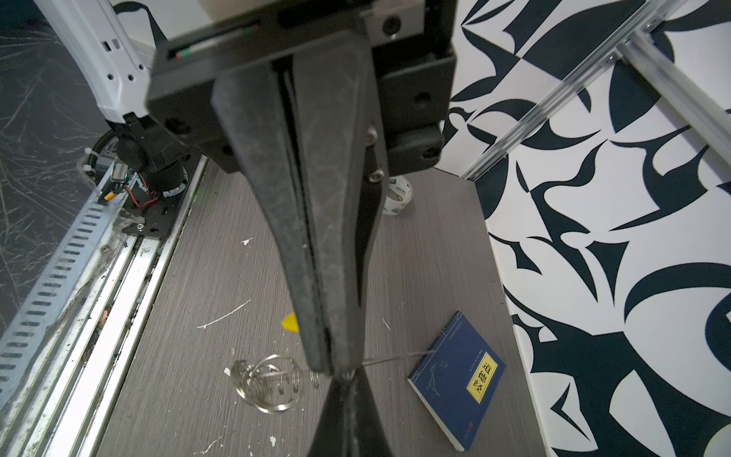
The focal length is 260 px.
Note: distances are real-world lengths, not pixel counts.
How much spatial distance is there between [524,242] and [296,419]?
0.631 meters

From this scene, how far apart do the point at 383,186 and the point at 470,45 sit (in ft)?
2.035

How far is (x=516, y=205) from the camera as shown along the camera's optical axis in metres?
0.685

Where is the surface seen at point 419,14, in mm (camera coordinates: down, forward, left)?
(-62, 78, -22)

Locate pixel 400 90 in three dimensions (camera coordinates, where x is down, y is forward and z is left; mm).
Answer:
(-47, 92, -18)

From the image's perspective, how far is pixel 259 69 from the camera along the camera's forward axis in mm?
70

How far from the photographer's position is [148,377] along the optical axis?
12.85 inches

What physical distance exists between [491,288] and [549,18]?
540 millimetres

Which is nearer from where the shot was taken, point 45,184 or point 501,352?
point 45,184

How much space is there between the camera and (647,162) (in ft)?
1.513

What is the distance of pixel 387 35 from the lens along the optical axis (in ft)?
0.269

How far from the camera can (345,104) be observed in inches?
2.59

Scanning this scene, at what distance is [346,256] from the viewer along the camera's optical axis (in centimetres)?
6.6

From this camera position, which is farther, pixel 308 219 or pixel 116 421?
pixel 116 421

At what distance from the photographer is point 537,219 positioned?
2.054ft

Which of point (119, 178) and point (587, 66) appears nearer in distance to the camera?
point (119, 178)

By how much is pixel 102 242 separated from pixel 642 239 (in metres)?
0.877
